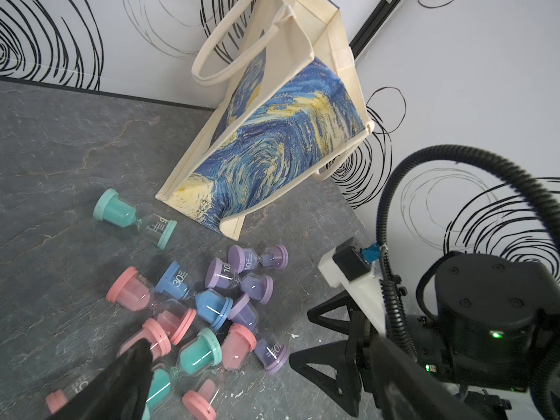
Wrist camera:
Input: Which sits in front relative to the camera, the surface at (292, 405) or the surface at (200, 396)?
[A] the surface at (200, 396)
[B] the surface at (292, 405)
Output: [A]
Input: Is it the case that the surface at (505, 69) is closer to the camera than the surface at (244, 160)?
[A] Yes
[B] No
Output: [B]
Input: Seen from the camera, which is farther off, the surface at (84, 132) or the surface at (79, 272)?
[A] the surface at (79, 272)
[B] the surface at (84, 132)
Output: [B]
Input: Let me know the depth of the surface at (21, 91).
[A] 71.8 centimeters
[B] 33.7 centimeters
Output: [B]
Input: dist the surface at (200, 396) to the surface at (505, 69)?
[A] 41.6 centimeters
[B] 147.8 centimeters
[C] 78.4 centimeters
Output: [C]
